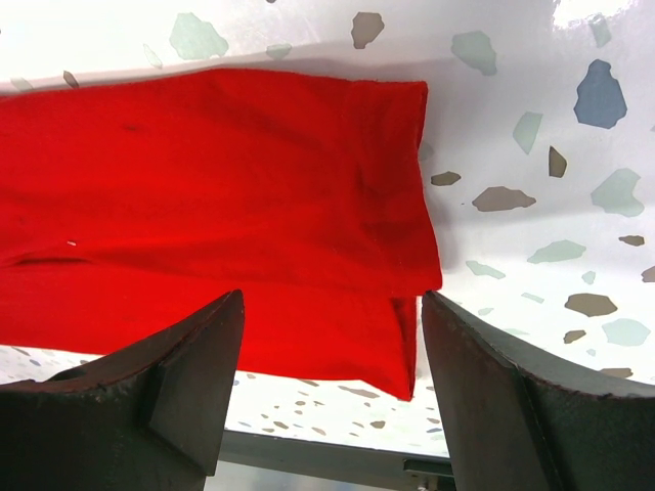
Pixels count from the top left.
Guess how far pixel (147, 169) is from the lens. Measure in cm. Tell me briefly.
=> The z-distance from the camera to pixel (147, 169) is 17 centimeters.
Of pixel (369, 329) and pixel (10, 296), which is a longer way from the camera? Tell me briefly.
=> Of pixel (369, 329) and pixel (10, 296), the one with the larger depth is pixel (10, 296).
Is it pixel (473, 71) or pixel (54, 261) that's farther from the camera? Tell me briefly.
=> Depth comparison of pixel (473, 71) and pixel (54, 261): the farther is pixel (54, 261).
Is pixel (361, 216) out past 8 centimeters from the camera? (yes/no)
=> Yes
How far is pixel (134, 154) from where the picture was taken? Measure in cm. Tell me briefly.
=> The range from the camera to pixel (134, 154) is 16 centimeters.
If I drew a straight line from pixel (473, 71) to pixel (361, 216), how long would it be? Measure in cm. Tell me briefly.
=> The distance separating pixel (473, 71) and pixel (361, 216) is roughly 6 centimeters.
